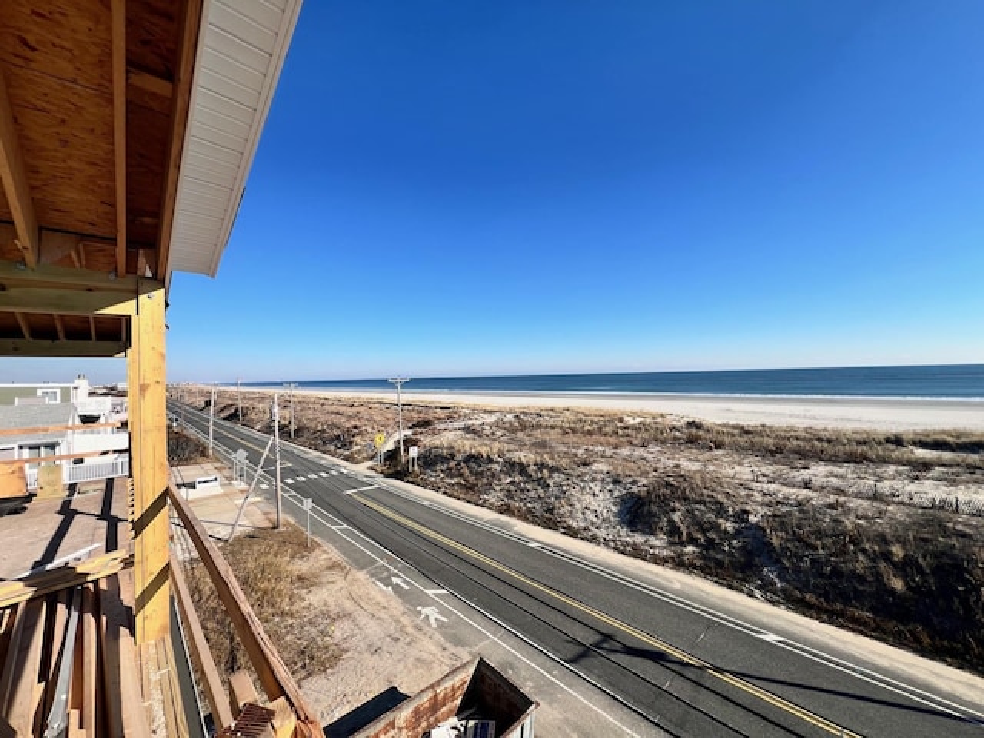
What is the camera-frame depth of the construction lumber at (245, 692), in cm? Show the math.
Opposite edges: (244, 669), (236, 715)
Physical size across the view ≈ 22.7 cm
Size in pixels = √((244 - 236)² + (715 - 669)²) = 47 px
Focal length ≈ 390 px
Depth = focal length · physical size / size in pixels = 390 · 22.7 / 47 = 188.4 cm
